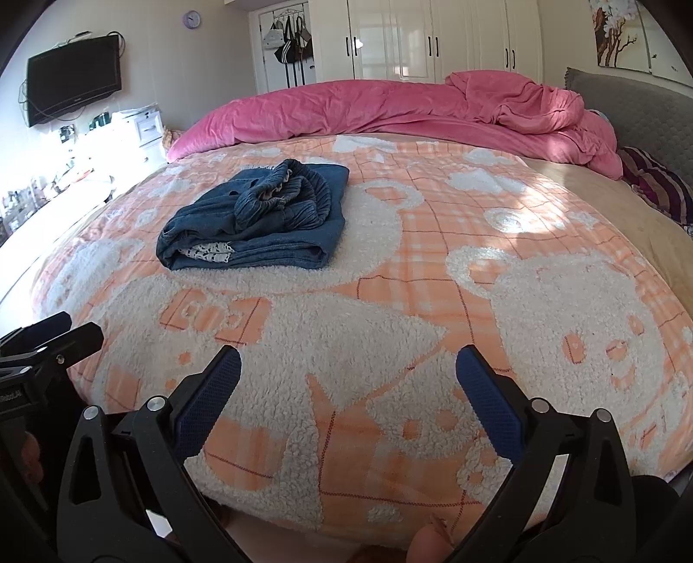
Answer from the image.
Operator: I need the depth offset of the spot at <483, 249> relative to the spot at <159, 330>, please.
1: 33 mm 2: 14 mm 3: 50 mm 4: 22 mm
Robot: 3
Operator: So how far away from us is the spot at <296, 315> in this picture?
1: 182 mm 2: 115 mm
Robot: 1
Operator: Nearer to camera: the spot at <328, 446>, or the spot at <377, 103>?
1: the spot at <377, 103> 2: the spot at <328, 446>
Robot: 2
Operator: Compared with the spot at <211, 101>, is the spot at <540, 251> closer to the camera?
1: Yes 2: No
Robot: 1
Operator: Please give distance of the spot at <483, 249> from the spot at <377, 103>.
1: 1485 mm 2: 734 mm 3: 3005 mm 4: 363 mm
Robot: 2
